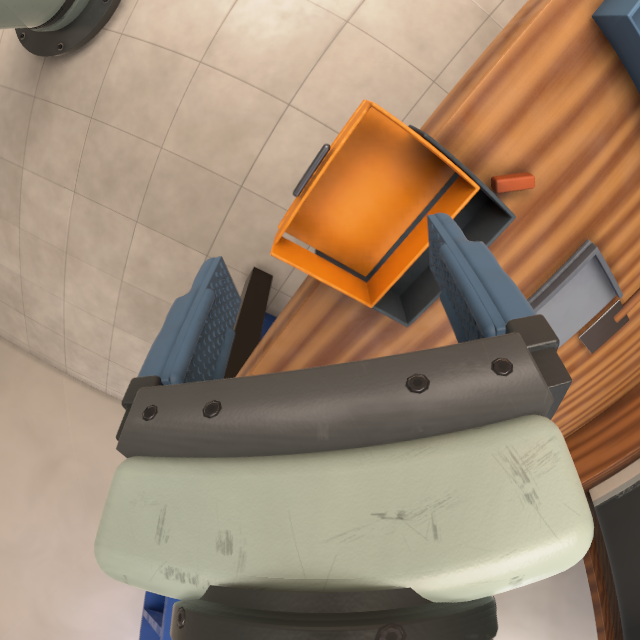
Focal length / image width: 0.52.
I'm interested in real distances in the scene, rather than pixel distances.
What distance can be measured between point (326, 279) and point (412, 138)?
0.141m

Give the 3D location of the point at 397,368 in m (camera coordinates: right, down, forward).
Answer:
(0.016, 0.010, 0.065)

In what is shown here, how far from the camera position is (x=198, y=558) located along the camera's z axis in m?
0.042

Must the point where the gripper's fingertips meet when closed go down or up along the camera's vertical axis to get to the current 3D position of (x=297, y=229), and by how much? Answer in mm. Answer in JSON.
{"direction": "up", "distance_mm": 55}

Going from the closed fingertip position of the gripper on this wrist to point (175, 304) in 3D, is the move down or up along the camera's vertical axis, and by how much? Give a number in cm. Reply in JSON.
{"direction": "down", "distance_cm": 2.2}

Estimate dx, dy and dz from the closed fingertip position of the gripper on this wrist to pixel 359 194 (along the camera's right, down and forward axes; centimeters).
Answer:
(3.1, -8.1, 12.1)

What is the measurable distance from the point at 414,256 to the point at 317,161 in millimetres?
107

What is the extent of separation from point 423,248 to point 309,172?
4.22 inches

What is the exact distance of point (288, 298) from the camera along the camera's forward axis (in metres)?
1.262

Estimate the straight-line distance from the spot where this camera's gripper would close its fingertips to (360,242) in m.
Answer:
0.163

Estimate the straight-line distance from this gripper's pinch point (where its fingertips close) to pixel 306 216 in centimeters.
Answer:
15.1

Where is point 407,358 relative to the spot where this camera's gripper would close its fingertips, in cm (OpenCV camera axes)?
(1.5, 3.6, -8.5)

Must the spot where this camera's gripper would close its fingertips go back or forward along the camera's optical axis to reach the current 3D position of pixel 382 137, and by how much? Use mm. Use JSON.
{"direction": "forward", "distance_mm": 87}

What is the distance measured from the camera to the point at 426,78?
73.2 centimetres

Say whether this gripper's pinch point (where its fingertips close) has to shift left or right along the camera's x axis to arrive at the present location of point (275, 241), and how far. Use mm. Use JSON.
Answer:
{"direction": "left", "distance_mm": 40}

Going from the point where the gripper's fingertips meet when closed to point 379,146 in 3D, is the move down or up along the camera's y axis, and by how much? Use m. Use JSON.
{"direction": "up", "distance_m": 0.114}

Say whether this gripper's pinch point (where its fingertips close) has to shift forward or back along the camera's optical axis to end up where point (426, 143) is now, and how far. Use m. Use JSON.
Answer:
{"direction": "forward", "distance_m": 0.045}

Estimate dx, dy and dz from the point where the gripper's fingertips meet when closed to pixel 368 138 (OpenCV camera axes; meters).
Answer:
(0.036, -0.119, 0.088)

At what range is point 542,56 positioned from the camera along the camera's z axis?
17.6 centimetres

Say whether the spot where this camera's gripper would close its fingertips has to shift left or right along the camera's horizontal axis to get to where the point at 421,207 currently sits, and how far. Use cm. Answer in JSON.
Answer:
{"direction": "right", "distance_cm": 8.9}
